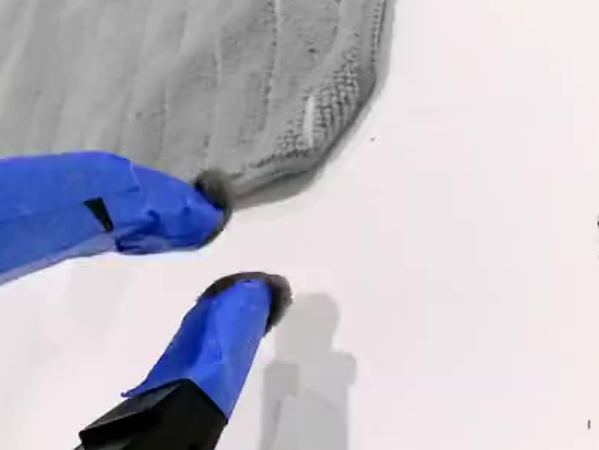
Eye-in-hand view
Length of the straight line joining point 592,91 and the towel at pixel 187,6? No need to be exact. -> In the real scene, point 592,91 and the towel at pixel 187,6 are separated by 151 mm, point to point.
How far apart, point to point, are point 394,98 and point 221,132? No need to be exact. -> The distance of point 394,98 from point 221,132 is about 58 mm.
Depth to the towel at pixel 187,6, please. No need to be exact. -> The camera is separated from the towel at pixel 187,6 by 237 mm.
